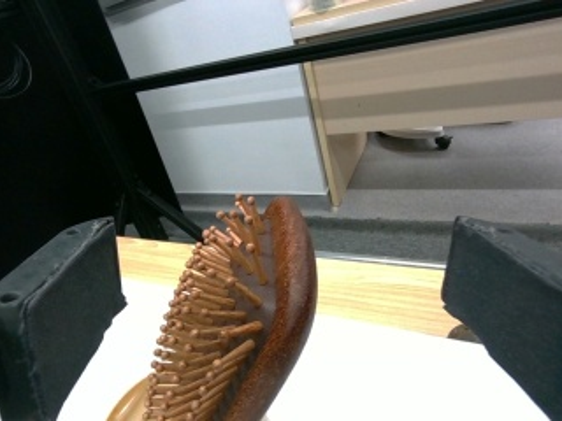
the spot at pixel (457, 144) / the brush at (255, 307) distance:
1.873 m
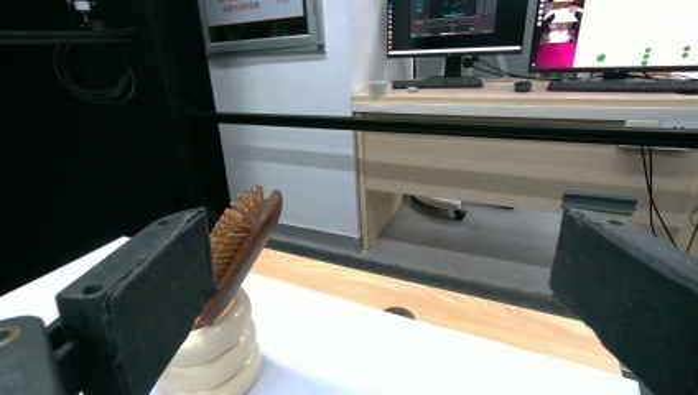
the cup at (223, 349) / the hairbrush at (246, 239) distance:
0.118 m
